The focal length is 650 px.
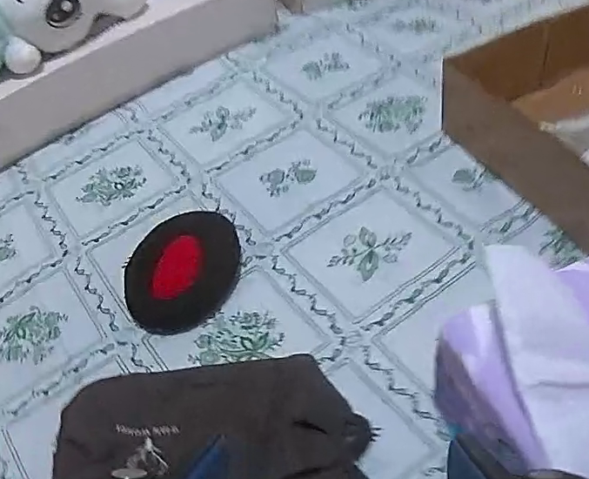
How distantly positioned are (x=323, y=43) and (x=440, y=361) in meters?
0.349

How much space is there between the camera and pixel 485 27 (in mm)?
550

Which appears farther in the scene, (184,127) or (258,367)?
(184,127)

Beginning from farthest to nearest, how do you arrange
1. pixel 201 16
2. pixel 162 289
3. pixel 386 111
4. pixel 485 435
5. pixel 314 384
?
1. pixel 201 16
2. pixel 386 111
3. pixel 162 289
4. pixel 314 384
5. pixel 485 435

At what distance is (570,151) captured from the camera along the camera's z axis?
33.9cm

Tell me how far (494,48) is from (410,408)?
10.17 inches

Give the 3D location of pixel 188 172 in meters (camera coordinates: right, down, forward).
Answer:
(-0.076, -0.049, 0.463)

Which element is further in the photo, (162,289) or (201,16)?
(201,16)

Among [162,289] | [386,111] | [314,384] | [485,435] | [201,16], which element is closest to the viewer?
[485,435]

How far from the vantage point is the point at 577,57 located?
0.481 metres

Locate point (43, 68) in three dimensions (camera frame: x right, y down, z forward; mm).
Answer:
(-202, -139, 485)

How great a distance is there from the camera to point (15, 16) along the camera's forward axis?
454mm

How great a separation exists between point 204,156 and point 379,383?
8.80 inches

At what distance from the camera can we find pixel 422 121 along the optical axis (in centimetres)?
46.7

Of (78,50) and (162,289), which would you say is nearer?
(162,289)

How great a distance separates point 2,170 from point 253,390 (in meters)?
0.316

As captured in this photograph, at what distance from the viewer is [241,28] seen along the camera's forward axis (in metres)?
0.556

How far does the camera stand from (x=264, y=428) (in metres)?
0.289

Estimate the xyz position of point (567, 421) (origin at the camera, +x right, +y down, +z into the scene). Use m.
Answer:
(0.105, 0.069, 0.228)

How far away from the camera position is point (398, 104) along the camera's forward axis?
48.4 centimetres

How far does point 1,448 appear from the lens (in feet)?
1.074

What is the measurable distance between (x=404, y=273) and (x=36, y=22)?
0.339 metres

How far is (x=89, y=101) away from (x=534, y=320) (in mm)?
403
